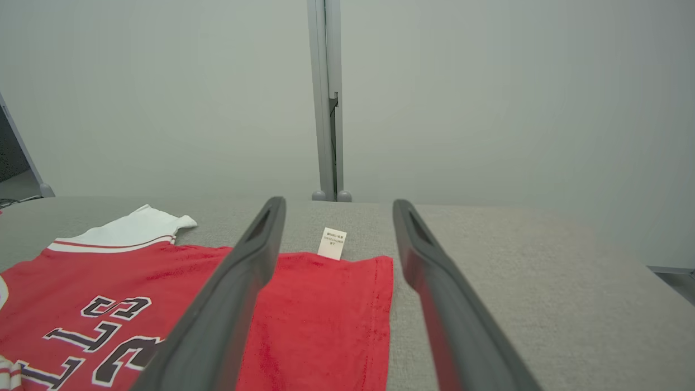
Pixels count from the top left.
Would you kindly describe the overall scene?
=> A red sports shirt with white trim and dark lettering lies spread out on a grey surface, with a small pale tag at its edge. Two dark gripper fingers reach in from the bottom of the view. Behind the surface are plain pale panels with grey upright posts between them.
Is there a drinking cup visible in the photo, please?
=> No, there is no drinking cup in view.
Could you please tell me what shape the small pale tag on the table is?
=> Roughly rectangular
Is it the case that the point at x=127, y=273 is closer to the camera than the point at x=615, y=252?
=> yes
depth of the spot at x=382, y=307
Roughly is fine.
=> That's 243 millimeters.
